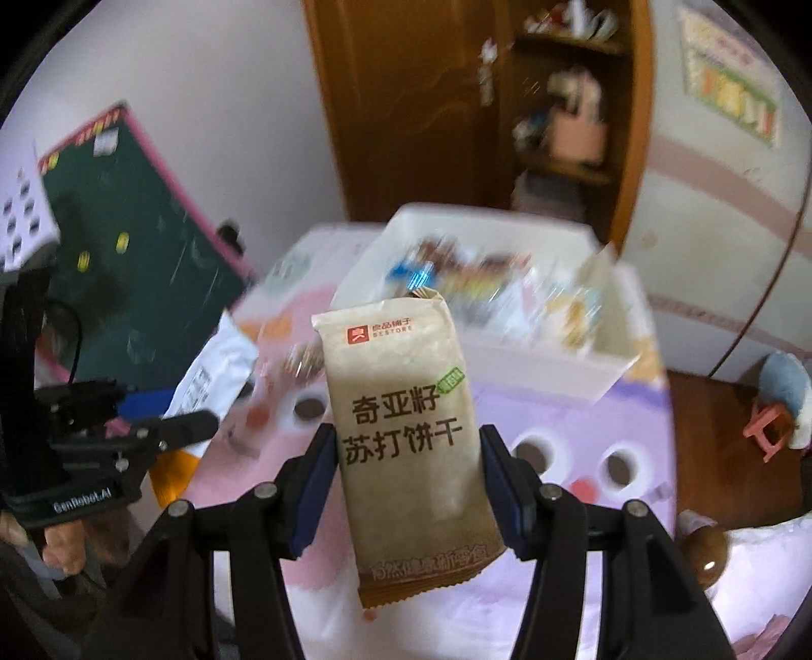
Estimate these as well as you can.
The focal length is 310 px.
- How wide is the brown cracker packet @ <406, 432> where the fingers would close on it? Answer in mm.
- I'd put it at 52 millimetres.
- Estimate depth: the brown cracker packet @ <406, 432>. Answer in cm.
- Approximately 10.9 centimetres.
